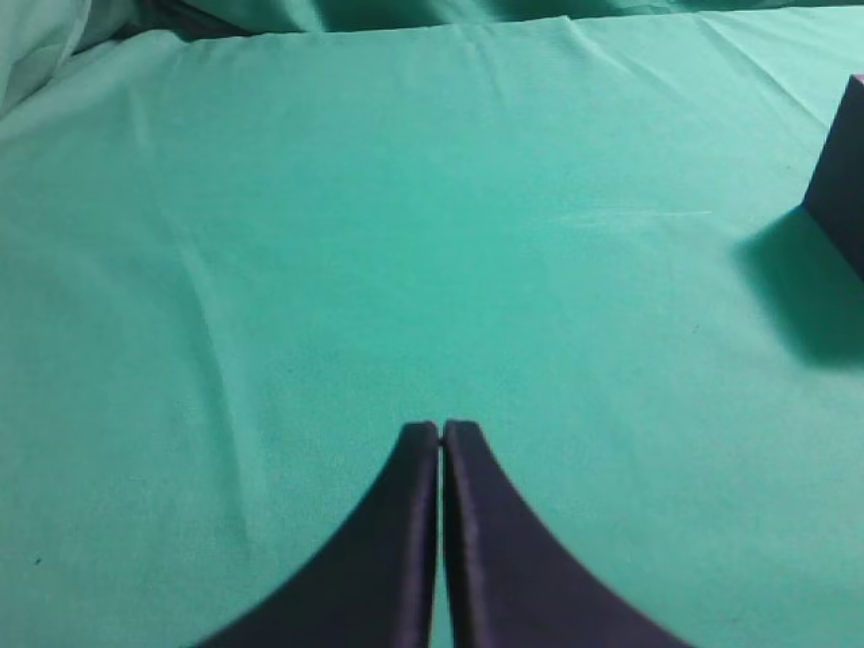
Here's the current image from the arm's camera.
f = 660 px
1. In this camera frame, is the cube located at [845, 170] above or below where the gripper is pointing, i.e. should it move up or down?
up
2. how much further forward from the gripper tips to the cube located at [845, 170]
253 mm
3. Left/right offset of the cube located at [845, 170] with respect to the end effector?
213 mm right
